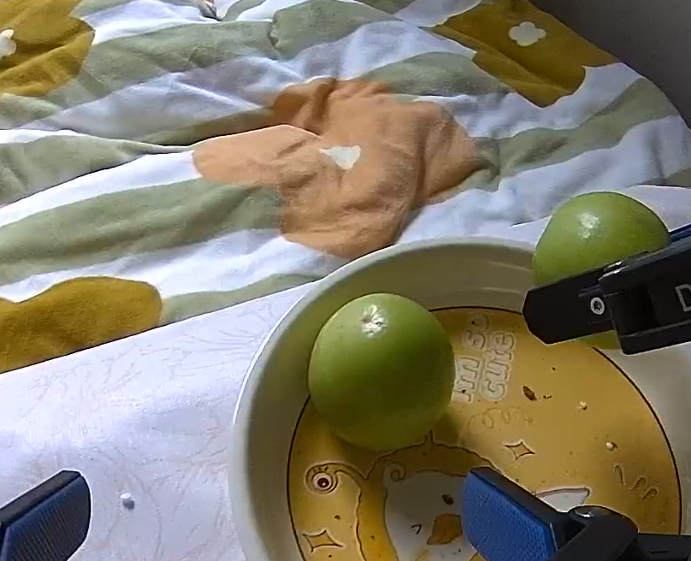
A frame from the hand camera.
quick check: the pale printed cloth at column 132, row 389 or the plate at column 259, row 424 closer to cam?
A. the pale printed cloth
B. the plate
B
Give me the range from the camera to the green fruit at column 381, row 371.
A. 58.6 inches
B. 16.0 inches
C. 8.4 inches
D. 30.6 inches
C
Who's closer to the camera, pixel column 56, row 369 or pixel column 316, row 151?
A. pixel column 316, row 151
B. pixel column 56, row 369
B
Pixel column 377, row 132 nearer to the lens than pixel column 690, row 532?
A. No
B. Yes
A
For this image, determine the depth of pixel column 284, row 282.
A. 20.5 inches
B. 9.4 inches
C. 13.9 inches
A
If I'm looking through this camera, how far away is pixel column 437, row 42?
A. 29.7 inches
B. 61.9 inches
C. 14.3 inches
A
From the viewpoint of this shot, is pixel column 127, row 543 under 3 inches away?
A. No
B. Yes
A
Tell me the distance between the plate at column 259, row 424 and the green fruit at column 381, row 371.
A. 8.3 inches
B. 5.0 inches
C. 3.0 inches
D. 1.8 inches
D
